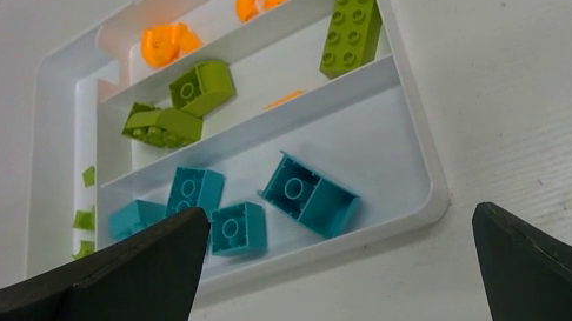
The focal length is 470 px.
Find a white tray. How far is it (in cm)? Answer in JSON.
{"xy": [377, 140], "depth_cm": 31.3}
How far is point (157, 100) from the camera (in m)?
0.412
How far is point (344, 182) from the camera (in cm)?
31.5
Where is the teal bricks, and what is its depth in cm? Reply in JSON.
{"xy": [308, 195], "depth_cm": 28.6}
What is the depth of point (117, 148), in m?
0.400
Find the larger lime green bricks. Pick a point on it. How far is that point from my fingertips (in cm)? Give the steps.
Where the fingertips would meet: at (339, 215), depth ~ 14.9 cm
Larger lime green bricks: at (351, 28), depth ~ 32.3 cm
Ahead = object depth - fingertip depth = 32.3 - 14.9 = 17.4 cm
Right of the fingertips ~ 0.2 cm
Down from the fingertips ~ -10.7 cm
Total distance = sqrt(ahead**2 + right**2 + down**2) = sqrt(17.4**2 + 0.2**2 + (-10.7)**2) = 20.4 cm
